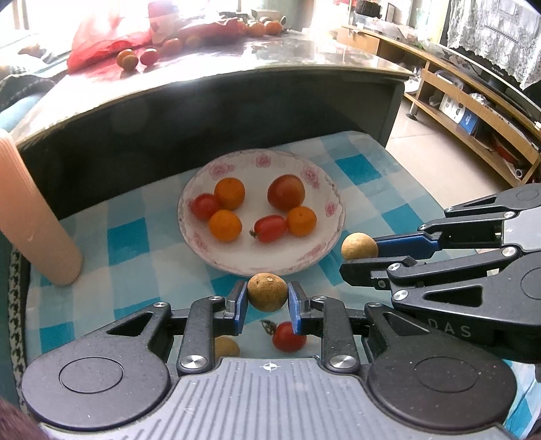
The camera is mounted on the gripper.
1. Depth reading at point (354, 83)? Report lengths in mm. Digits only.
319
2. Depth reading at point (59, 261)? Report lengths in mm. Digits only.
197
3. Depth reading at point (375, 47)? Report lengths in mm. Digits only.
1152
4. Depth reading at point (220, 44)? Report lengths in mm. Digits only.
364
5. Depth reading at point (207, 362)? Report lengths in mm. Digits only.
61
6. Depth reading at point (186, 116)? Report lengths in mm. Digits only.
262
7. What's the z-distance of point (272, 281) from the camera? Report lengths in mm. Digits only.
141
